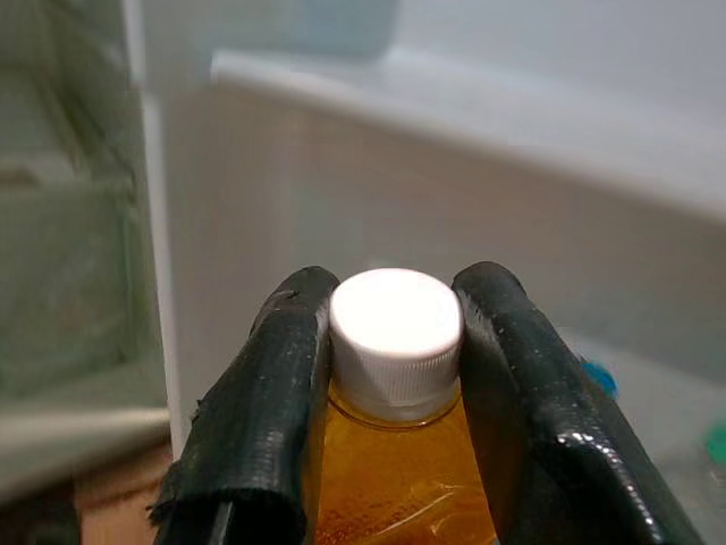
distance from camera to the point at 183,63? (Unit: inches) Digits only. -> 6.1
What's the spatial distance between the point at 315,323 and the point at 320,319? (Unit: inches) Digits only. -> 0.1
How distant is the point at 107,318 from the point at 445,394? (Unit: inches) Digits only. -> 17.5
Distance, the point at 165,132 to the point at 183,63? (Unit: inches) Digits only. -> 1.1
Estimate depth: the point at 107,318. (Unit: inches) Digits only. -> 17.4
